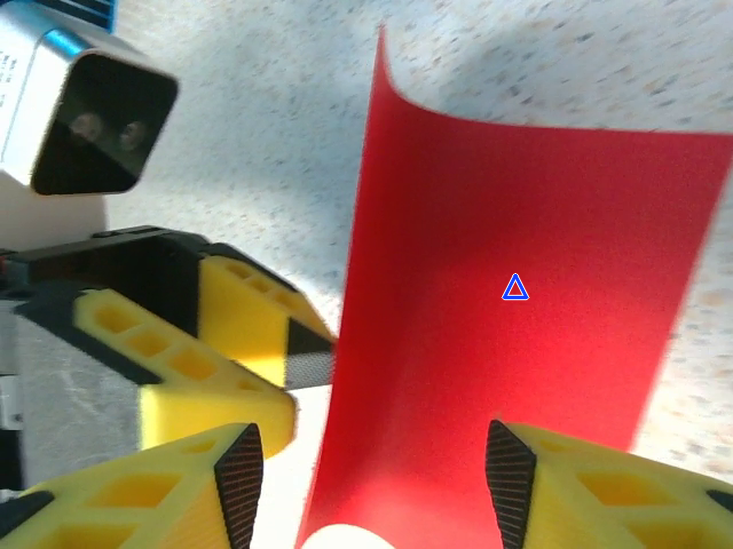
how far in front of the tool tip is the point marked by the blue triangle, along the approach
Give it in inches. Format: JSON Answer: {"answer_in": 3.1}
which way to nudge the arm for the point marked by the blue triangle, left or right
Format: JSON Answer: {"answer": "right"}
